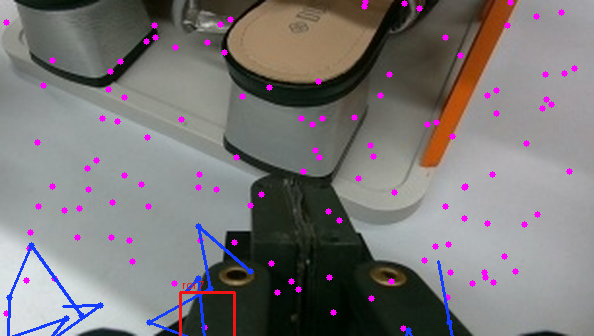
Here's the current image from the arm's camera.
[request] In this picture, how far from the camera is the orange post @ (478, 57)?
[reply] About 16.9 centimetres
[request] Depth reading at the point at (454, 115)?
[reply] About 17.6 centimetres
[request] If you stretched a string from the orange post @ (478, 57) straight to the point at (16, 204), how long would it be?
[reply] About 20.3 centimetres
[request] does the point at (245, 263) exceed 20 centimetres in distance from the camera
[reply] No
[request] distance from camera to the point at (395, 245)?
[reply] About 17.7 centimetres
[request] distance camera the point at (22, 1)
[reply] About 16.7 centimetres
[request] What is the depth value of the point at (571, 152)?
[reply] About 21.0 centimetres
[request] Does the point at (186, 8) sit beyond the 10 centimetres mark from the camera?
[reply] Yes
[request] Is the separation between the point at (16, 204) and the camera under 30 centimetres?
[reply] Yes
